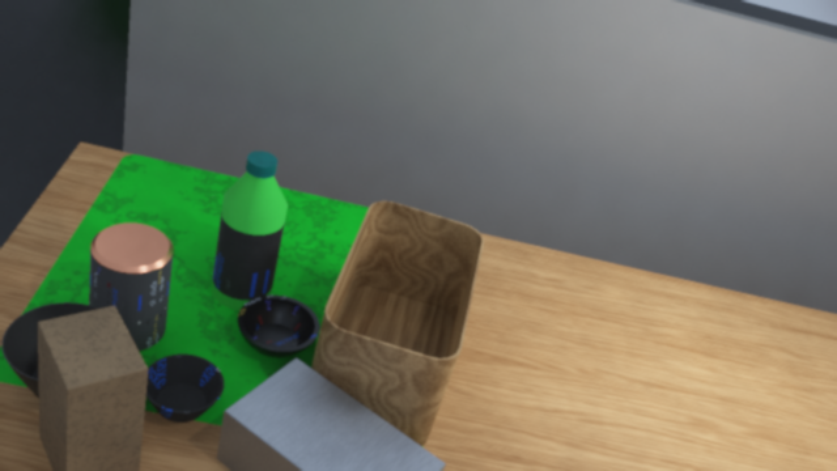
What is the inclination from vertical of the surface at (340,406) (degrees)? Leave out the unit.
90
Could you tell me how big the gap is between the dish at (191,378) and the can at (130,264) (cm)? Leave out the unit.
4
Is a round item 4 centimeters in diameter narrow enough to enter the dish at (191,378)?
yes
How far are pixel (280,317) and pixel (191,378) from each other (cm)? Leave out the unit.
13
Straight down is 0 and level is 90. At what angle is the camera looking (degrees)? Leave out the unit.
55
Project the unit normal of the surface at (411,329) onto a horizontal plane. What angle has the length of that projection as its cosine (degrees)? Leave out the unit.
90
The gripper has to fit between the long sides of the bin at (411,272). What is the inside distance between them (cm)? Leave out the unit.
12
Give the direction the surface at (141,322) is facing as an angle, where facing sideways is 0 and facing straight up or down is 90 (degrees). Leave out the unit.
0
